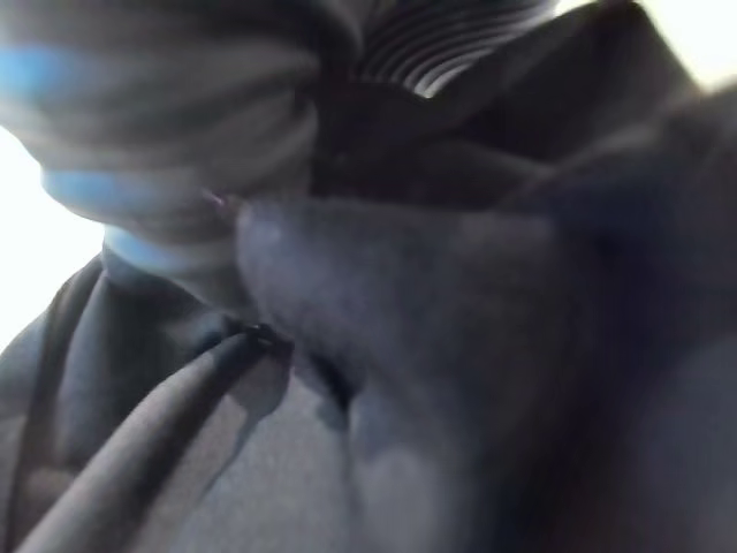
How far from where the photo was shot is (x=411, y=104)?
82mm

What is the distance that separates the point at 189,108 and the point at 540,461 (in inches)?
2.57

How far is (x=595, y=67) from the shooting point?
0.083 metres

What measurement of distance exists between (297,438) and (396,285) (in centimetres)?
4.6

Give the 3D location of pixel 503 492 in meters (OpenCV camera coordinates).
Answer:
(0.017, 0.022, 0.039)

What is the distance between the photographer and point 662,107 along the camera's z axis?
0.274 ft

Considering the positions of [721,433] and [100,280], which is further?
[100,280]

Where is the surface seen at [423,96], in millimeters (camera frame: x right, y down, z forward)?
(18, -47, 86)

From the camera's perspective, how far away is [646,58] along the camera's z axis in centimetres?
8.5

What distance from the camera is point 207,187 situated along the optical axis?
6.1 centimetres

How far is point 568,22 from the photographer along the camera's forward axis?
0.084 m

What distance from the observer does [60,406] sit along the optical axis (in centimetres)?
8.0

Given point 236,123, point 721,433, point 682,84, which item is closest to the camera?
point 721,433

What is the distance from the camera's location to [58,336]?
8.7 cm

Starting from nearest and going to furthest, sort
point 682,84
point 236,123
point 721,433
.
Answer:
point 721,433 < point 236,123 < point 682,84

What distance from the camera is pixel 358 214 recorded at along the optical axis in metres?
0.050

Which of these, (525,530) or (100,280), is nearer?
(525,530)

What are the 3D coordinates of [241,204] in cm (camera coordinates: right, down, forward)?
(-1.9, -1.5, 6.4)

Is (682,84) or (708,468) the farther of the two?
(682,84)

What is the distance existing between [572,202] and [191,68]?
0.181ft

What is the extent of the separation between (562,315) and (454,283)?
14mm

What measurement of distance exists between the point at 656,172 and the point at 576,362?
0.089 ft
